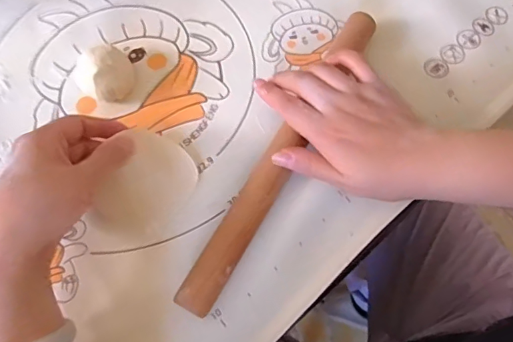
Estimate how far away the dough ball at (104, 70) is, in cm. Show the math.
Edge pixels: (73, 73), (135, 73)
Real span ~ 5.1 cm
Span in the image = 135 - 73 = 62 px
Focal length ~ 470 px
Depth = focal length * real span / span in the image = 470 * 5.1 / 62 = 38.7 cm
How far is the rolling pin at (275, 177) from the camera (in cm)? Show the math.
Edge pixels: (370, 16), (187, 310)
Real span ~ 26.3 cm
Span in the image = sqrt((370 - 187)**2 + (310 - 16)**2) = 346 px
Depth = focal length * real span / span in the image = 470 * 26.3 / 346 = 35.7 cm
